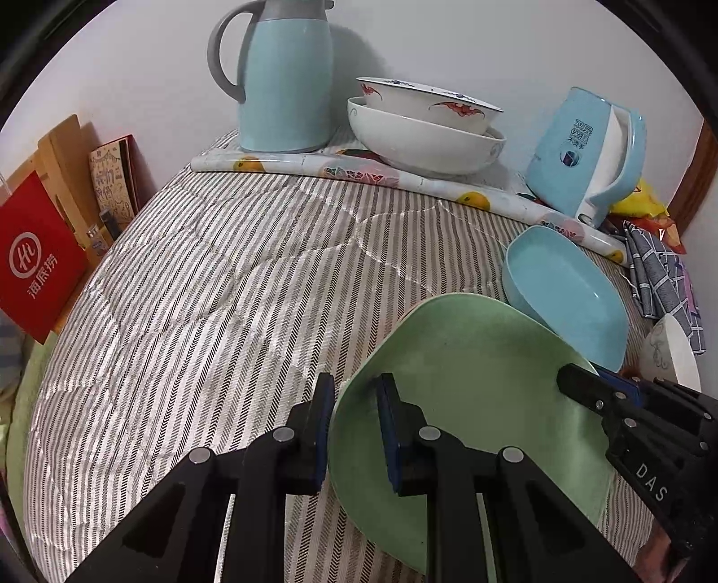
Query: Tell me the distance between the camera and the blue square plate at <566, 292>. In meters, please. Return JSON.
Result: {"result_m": 0.206}
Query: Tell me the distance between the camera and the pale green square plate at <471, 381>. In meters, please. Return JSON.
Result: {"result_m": 0.139}
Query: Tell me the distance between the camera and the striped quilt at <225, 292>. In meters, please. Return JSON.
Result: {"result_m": 0.179}
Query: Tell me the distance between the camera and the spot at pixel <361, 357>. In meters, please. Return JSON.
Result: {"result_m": 0.162}
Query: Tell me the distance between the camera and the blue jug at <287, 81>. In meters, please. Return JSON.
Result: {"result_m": 0.220}
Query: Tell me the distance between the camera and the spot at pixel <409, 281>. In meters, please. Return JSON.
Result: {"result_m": 0.198}
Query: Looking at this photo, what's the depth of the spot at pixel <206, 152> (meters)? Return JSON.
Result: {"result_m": 0.303}
